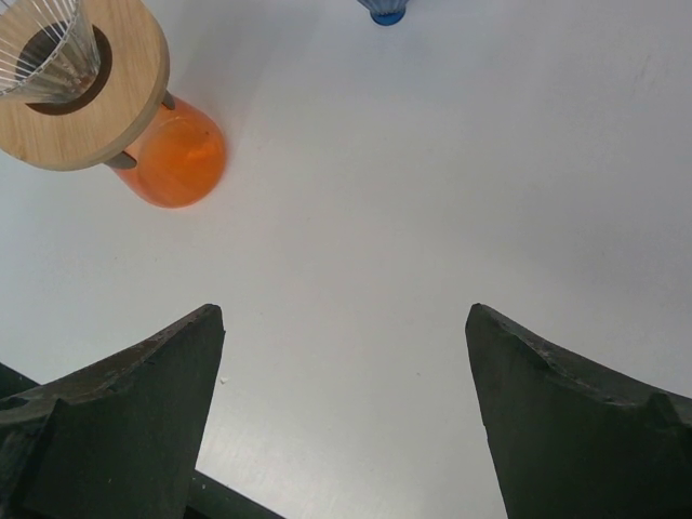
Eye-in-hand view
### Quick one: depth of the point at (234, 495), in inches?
Roughly 14 inches from the viewpoint.

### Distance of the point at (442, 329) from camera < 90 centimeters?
Yes.

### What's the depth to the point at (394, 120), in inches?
Estimated at 15 inches.

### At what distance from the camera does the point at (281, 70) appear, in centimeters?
Maybe 41 centimeters.

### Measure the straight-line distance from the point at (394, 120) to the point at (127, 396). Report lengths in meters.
The distance is about 0.35 meters.

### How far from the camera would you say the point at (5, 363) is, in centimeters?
Around 40 centimeters.

